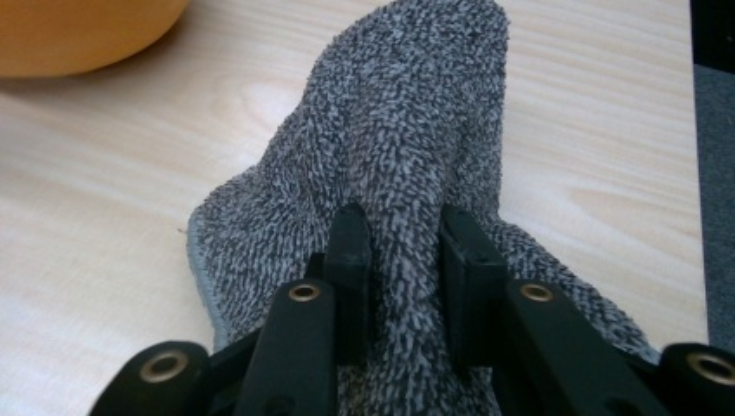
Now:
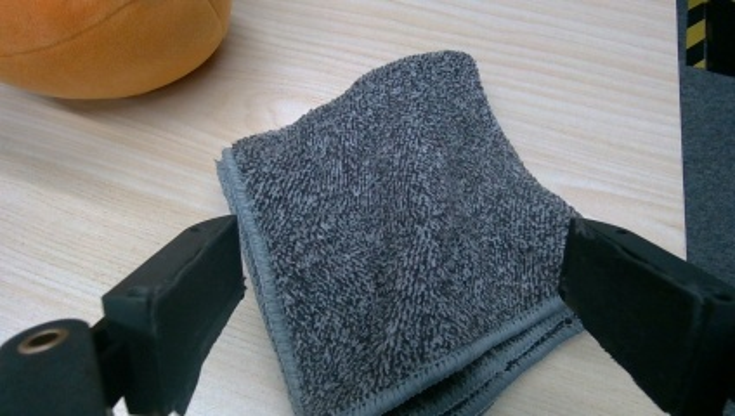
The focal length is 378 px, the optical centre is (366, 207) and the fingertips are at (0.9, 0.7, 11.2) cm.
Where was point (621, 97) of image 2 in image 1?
[632, 89]
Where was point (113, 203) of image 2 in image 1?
[50, 203]
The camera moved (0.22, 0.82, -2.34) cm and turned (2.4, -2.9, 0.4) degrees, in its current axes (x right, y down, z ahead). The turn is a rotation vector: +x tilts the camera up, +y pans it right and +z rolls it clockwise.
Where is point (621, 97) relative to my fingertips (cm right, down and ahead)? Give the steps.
Match in image 1: (632, 89)
Lens distortion: small
Without the rotation = (632, 89) rotated by (-2.4, 2.9, -0.4) degrees = (657, 100)
Disparity in x = 657 − 621 = 36 px
Pixels from centre = 657 − 366 = 291 px
Depth = (focal length × move right − pixels from centre × move ahead) / disparity = (378 × 0.22 − 291 × (-2.34)) / 36 = (83.16 − (-680.94)) / 36 = 764.1 / 36 = 21.2 cm
Right of the camera = (x − centre x) × depth / focal length = (621 − 366) × 21.2 / 378 = 14.3 cm
Down from the camera = (y − centre y) × depth / focal length = (97 − 207) × 21.2 / 378 = -6.2 cm
Offset = (right, down, depth) − fingertips = (14.3, -6.2, 21.2) − (0.9, 0.7, 11.2) = (13.4, -6.9, 10.0) cm
Is that point where the fingertips would close? no
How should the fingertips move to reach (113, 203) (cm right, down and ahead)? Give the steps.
Match in image 1: (50, 203)
Lens distortion: small
Without the rotation = (50, 203) rotated by (-2.4, 2.9, -0.4) degrees = (81, 221)
Disparity in x = 81 − 113 = -32 px
Pixels from centre = 81 − 366 = -285 px
Depth = (focal length × move right − pixels from centre × move ahead) / disparity = (378 × 0.22 − (-285) × (-2.34)) / (-32) = (83.16 − 666.9) / (-32) = -583.74 / (-32) = 18.2 cm
Right of the camera = (x − centre x) × depth / focal length = (113 − 366) × 18.2 / 378 = -12.2 cm
Down from the camera = (y − centre y) × depth / focal length = (203 − 207) × 18.2 / 378 = -0.2 cm
Offset = (right, down, depth) − fingertips = (-12.2, -0.2, 18.2) − (0.9, 0.7, 11.2) = (-13.1, -0.9, 7.0) cm
Is that point where the fingertips would close? no
